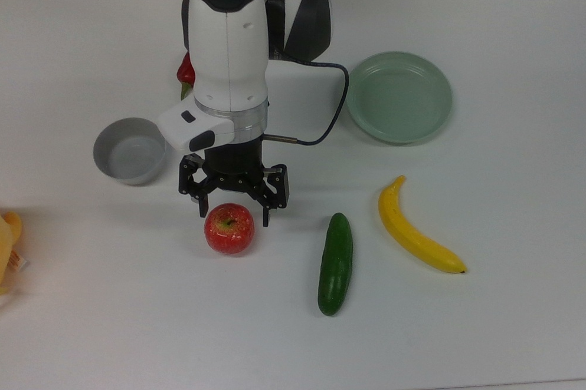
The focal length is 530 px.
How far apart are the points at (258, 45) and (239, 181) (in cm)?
20.4
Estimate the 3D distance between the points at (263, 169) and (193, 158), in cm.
9.5
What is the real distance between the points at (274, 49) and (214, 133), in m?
0.133
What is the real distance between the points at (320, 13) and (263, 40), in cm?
9.7
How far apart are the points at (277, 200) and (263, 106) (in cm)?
15.3
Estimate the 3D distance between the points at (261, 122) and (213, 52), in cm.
11.4
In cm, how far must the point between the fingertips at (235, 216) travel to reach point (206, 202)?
4.5
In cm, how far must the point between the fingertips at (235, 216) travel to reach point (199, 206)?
5.4
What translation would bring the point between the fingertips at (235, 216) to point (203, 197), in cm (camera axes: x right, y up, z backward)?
-4.1, 2.9, 2.4
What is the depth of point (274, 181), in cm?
69.8
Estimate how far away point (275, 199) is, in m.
0.729
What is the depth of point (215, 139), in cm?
60.8
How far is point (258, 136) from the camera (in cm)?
65.8
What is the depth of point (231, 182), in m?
0.710
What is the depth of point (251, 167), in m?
0.671
